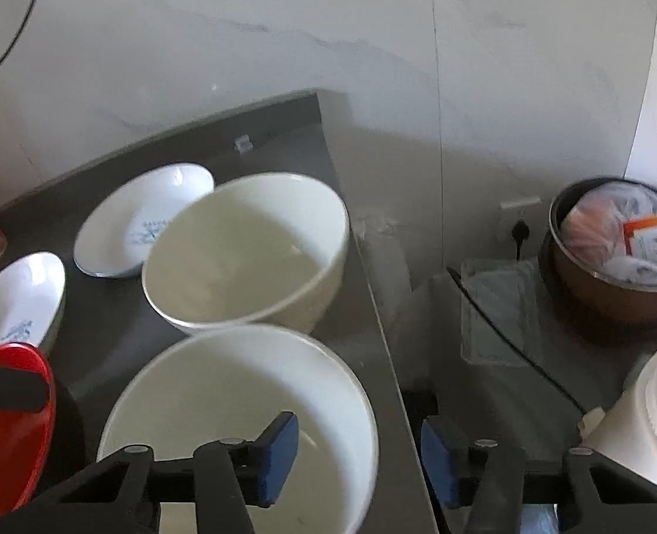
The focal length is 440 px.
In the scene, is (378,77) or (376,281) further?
(376,281)

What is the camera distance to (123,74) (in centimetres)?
48.3

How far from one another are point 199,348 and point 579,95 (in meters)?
0.657

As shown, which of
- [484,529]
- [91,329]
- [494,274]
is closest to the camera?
[484,529]

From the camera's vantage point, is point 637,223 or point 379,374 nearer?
point 379,374

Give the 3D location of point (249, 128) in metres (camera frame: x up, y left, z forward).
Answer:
(0.184, 0.105, 0.552)

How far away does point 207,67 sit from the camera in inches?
19.76

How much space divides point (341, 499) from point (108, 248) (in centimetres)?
38.0

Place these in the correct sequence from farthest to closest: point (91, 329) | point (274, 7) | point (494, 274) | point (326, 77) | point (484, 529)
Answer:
point (494, 274) → point (326, 77) → point (274, 7) → point (91, 329) → point (484, 529)

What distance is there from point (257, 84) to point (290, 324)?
1.258 ft

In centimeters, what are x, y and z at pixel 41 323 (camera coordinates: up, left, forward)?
(-5.2, 31.7, 40.5)

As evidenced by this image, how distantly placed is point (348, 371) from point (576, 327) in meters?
0.463

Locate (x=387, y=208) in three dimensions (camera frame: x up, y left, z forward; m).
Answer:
(0.096, -0.094, 0.699)

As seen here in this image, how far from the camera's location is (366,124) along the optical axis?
1.939 feet

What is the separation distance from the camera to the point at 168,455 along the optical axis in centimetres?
23.7

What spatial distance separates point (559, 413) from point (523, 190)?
1.293ft

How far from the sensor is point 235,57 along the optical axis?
498 mm

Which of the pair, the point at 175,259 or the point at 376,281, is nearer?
the point at 175,259

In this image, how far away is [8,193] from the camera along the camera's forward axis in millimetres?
552

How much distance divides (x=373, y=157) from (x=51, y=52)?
0.482 meters

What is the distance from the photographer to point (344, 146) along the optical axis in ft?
2.005

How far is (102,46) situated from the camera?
45.0 centimetres

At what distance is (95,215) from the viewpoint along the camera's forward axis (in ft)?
1.564
